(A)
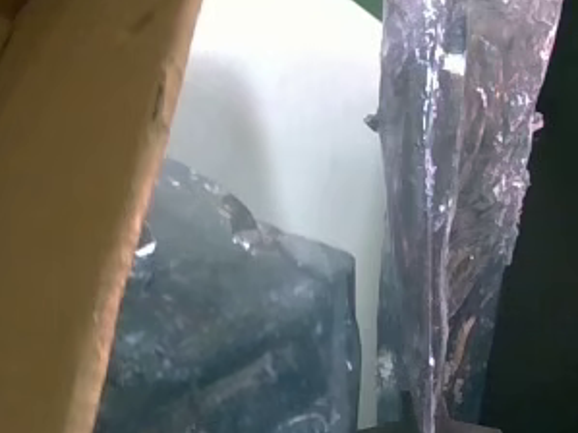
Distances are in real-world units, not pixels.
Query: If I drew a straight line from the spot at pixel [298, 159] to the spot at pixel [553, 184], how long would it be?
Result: 130 millimetres
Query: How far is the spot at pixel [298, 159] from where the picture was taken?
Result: 395 millimetres
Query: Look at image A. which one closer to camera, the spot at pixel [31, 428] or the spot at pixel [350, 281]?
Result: the spot at pixel [31, 428]
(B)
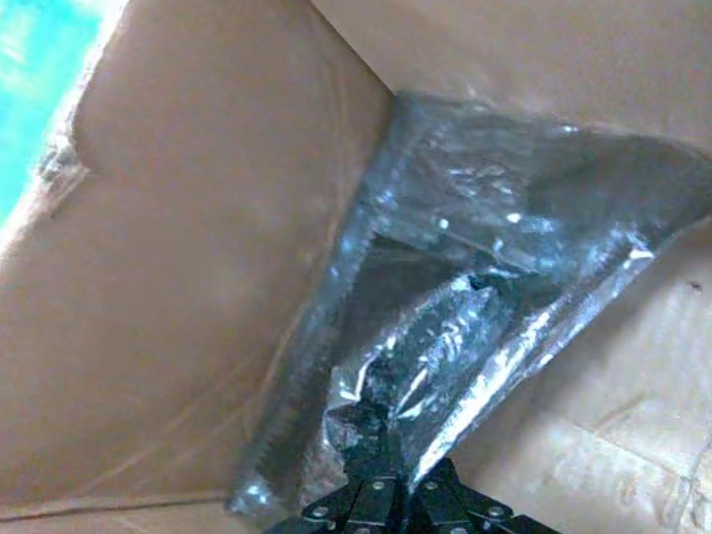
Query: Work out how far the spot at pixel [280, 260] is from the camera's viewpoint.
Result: 253 millimetres
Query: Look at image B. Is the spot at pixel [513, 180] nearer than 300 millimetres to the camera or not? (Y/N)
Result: Y
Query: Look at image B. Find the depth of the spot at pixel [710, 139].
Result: 184 millimetres
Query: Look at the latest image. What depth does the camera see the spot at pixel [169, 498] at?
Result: 247 millimetres
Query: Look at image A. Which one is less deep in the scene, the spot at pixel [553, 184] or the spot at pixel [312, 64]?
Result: the spot at pixel [553, 184]
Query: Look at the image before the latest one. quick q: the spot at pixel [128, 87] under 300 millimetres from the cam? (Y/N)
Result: Y
